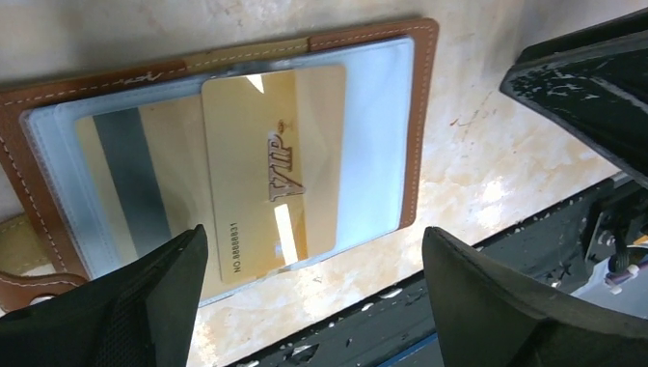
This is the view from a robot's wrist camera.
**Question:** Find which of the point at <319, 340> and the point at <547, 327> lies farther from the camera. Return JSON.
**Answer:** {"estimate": "point at <319, 340>"}

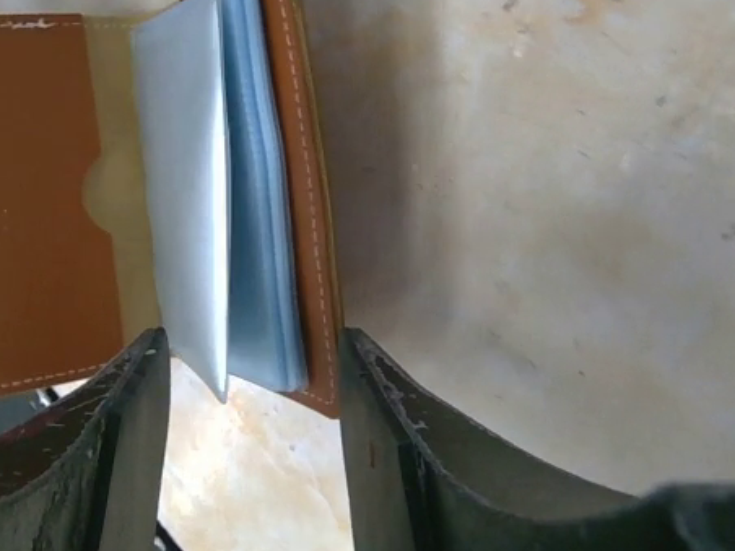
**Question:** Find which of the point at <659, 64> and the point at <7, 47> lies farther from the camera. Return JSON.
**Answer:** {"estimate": "point at <7, 47>"}

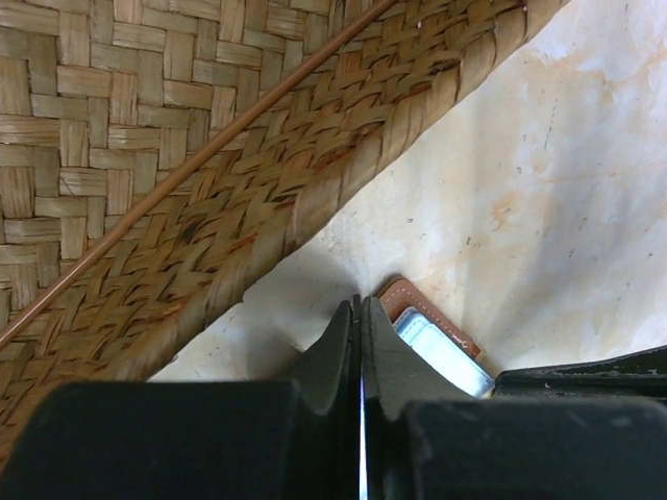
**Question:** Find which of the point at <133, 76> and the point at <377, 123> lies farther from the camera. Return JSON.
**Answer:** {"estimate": "point at <133, 76>"}

